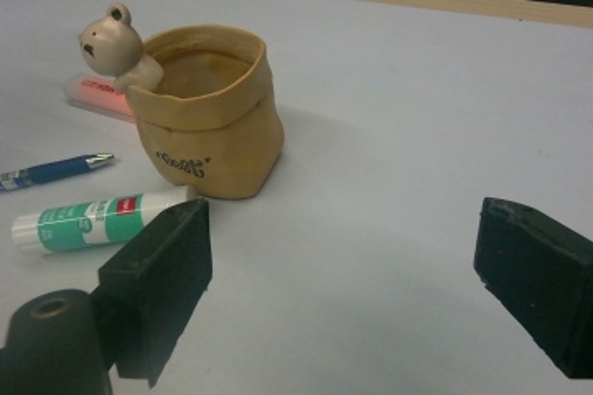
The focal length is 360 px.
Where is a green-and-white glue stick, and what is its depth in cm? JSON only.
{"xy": [76, 226], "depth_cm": 19.0}
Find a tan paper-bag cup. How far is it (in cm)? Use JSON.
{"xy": [205, 119], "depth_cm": 16.8}
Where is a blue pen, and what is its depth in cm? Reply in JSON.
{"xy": [50, 171], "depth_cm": 23.9}
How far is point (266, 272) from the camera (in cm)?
18.8
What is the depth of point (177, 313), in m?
0.08
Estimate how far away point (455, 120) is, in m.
0.25
